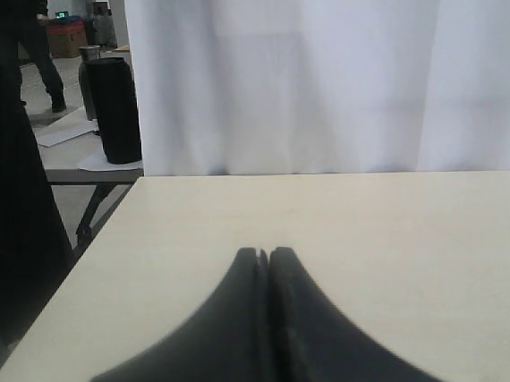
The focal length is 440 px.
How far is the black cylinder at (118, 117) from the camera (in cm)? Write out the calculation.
True size ≈ 16.6 cm
Endpoints: (106, 58), (128, 162)
Size in the image = √((128 - 106)² + (162 - 58)²) = 106 px
Depth = focal length · true size / size in the image = 440 · 16.6 / 106 = 68.9 cm
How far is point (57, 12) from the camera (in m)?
3.527
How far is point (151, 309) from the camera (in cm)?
42.5
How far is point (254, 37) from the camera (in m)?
0.586
